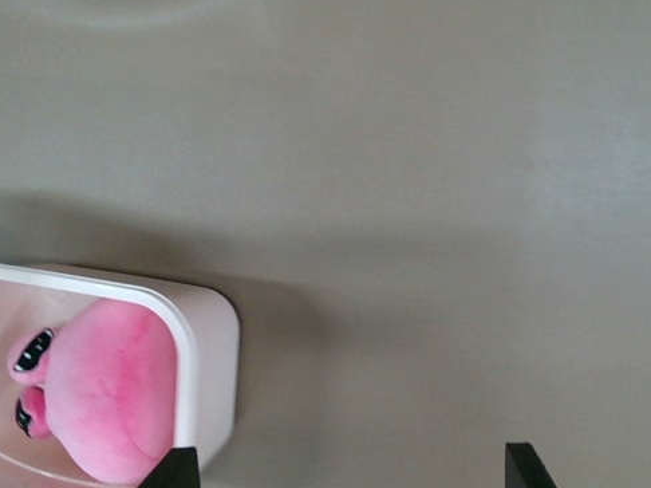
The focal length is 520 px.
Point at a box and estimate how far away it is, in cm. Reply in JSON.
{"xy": [4, 302], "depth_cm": 59.6}
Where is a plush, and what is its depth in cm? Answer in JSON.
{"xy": [97, 377], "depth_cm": 47.1}
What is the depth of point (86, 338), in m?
0.48
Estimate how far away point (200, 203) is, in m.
0.58
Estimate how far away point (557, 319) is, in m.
0.51
